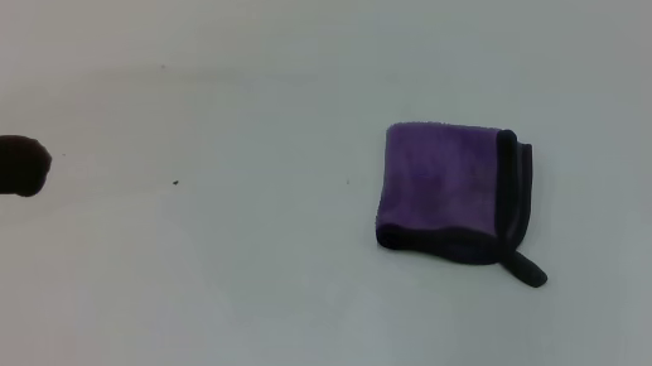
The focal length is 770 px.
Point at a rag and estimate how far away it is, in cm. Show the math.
Location: (452, 191)
Edge pixels: (381, 191), (530, 209)
Size in the image = √((530 - 381)² + (209 - 191)²) = 150 px
Physical size ≈ 11.2 cm
Distance from the camera = focal length × physical size / size in the image = 770 × 11.2 / 150 = 57.5 cm
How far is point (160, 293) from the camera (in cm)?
54.0
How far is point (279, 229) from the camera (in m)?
0.570
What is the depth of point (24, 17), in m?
0.691
